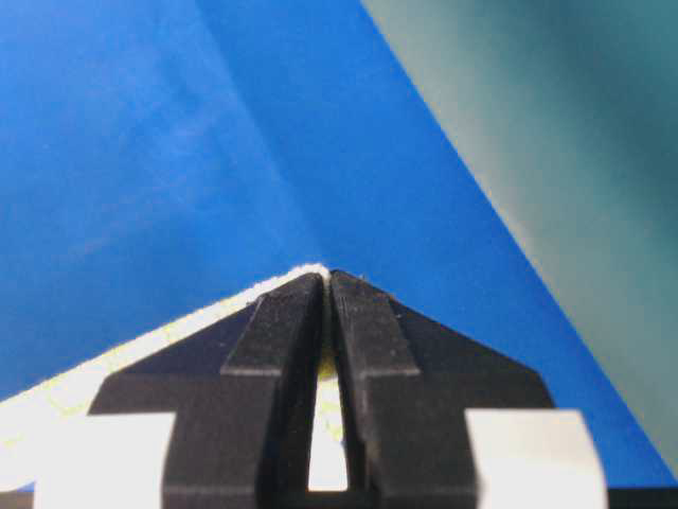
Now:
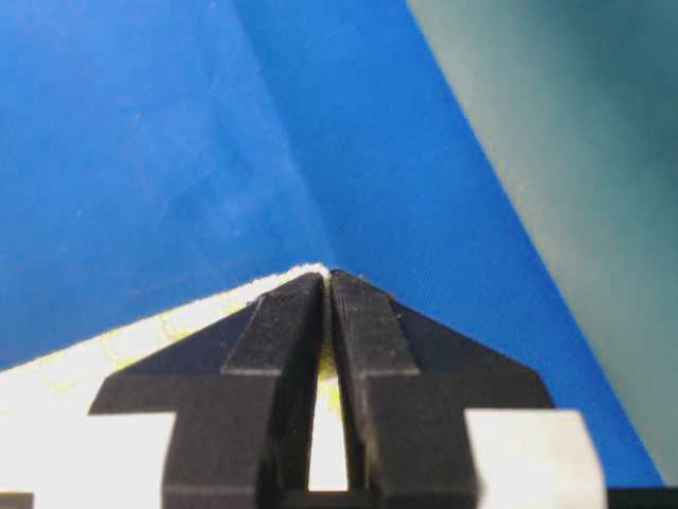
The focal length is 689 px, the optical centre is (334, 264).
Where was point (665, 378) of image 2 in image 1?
[579, 251]
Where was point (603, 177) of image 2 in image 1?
[514, 86]
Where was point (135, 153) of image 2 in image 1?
[93, 96]
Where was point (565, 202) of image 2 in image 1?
[481, 109]
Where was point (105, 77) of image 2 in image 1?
[63, 34]
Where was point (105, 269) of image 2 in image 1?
[72, 196]
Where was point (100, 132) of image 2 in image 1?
[61, 80]
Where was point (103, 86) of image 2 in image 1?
[62, 42]
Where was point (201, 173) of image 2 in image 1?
[154, 108]
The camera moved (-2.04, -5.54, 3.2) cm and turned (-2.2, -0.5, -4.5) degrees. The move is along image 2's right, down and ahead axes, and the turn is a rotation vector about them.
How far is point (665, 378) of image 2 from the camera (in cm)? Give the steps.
Match in image 1: (579, 251)
Lens distortion: small
Without the rotation = (579, 251) rotated by (2.2, 0.5, 4.5) degrees = (587, 244)
Disparity in y = 244 − 378 = -134 px
Pixels from centre = 244 − 264 = -20 px
Depth = (focal length × move down − pixels from centre × move ahead) ÷ disparity = (689 × (-5.54) − (-20) × 3.2) ÷ (-134) = (-3817.06 − (-64)) ÷ (-134) = -3753.06 ÷ (-134) = 28.0 cm
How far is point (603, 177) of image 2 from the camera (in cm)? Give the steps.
Match in image 1: (514, 86)
Lens distortion: small
Without the rotation = (514, 86) rotated by (2.2, 0.5, 4.5) degrees = (537, 72)
Disparity in y = 72 − 177 = -105 px
Pixels from centre = 72 − 264 = -192 px
Depth = (focal length × move down − pixels from centre × move ahead) ÷ disparity = (689 × (-5.54) − (-192) × 3.2) ÷ (-105) = (-3817.06 − (-614.4)) ÷ (-105) = -3202.66 ÷ (-105) = 30.5 cm
